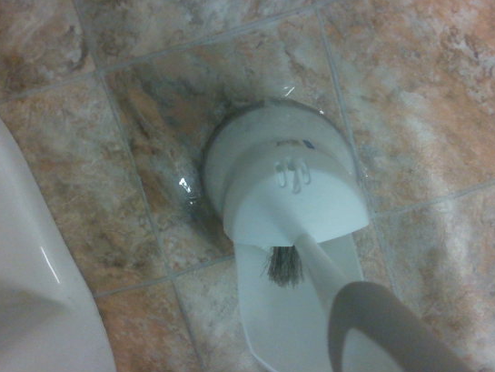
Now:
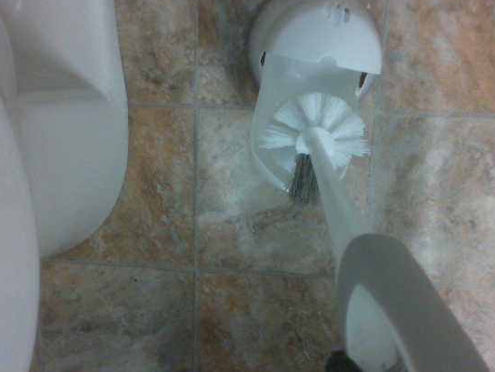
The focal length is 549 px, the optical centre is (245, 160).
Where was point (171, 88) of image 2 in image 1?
[136, 266]
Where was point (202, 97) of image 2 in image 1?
[175, 264]
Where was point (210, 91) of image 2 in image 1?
[181, 254]
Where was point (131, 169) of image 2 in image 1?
[122, 368]
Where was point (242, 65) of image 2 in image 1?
[206, 216]
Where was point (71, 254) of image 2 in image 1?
out of view
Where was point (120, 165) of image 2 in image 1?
[108, 370]
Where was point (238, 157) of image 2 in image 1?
[237, 315]
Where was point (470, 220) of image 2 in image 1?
out of view
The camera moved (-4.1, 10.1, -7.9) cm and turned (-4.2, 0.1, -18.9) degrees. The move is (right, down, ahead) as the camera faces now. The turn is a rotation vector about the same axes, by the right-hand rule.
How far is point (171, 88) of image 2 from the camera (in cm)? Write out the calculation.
Same point in image 1: (136, 266)
Lens distortion: small
Without the rotation = (136, 266) rotated by (4.2, -0.1, 18.9) degrees = (114, 185)
Shift in y = 185 - 88 = 97 px
Pixels from centre = 185 - 160 = 25 px
Depth = (focal length * move down - pixels from centre * move ahead) / shift = (549 * 10.1 - 25 * (-7.9)) / 97 = (5544.9 - (-197.5)) / 97 = 5742.4 / 97 = 59.2 cm
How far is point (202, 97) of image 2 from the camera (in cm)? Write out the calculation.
Same point in image 1: (175, 264)
Lens distortion: small
Without the rotation = (175, 264) rotated by (4.2, -0.1, 18.9) degrees = (152, 196)
Shift in y = 196 - 97 = 99 px
Pixels from centre = 196 - 160 = 36 px
Depth = (focal length * move down - pixels from centre * move ahead) / shift = (549 * 10.1 - 36 * (-7.9)) / 99 = (5544.9 - (-284.4)) / 99 = 5829.3 / 99 = 58.9 cm
